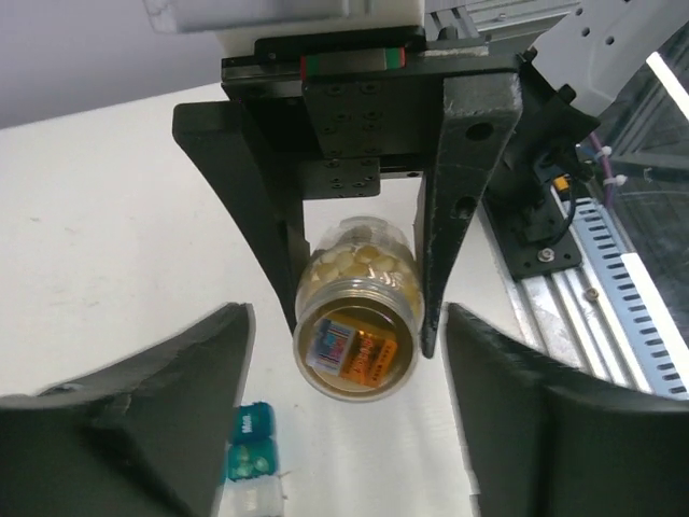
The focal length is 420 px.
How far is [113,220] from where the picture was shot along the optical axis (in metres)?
0.483

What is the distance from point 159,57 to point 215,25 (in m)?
0.579

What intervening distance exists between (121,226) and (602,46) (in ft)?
1.586

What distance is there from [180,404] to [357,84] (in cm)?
9.4

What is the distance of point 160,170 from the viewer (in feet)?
1.661

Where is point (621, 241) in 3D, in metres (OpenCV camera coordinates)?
(0.274, -0.021, 0.414)

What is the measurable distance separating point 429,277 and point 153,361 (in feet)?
0.346

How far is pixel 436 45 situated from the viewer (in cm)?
12.4

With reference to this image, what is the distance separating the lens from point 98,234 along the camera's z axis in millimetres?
477

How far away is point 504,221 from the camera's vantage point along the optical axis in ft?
1.398

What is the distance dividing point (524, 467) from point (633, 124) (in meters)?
0.533

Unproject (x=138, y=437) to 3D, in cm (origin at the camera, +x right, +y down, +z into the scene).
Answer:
(-3.7, 3.1, 7.4)

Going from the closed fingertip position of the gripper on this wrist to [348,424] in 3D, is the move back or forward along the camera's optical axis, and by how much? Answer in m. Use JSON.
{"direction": "forward", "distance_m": 0.215}

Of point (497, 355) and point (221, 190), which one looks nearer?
point (497, 355)

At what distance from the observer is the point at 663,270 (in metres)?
0.396

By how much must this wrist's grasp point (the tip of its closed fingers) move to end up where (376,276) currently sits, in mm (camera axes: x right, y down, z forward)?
(11, -13, 1)

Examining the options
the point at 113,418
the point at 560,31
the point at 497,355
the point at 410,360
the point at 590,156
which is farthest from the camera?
the point at 590,156

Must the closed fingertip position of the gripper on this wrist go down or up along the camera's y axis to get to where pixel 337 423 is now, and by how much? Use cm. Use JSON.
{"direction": "down", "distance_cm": 12.2}

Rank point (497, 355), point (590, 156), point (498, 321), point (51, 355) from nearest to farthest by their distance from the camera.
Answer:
1. point (497, 355)
2. point (498, 321)
3. point (51, 355)
4. point (590, 156)

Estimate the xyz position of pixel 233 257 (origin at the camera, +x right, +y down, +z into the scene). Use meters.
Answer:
(-0.118, -0.005, 0.446)

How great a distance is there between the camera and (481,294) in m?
0.403

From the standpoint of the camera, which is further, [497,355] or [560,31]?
[560,31]

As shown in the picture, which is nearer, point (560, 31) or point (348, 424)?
point (560, 31)

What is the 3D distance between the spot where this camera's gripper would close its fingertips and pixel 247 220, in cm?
4.9

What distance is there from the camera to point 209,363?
109 mm

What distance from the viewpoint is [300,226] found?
191 millimetres

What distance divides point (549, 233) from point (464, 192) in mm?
311
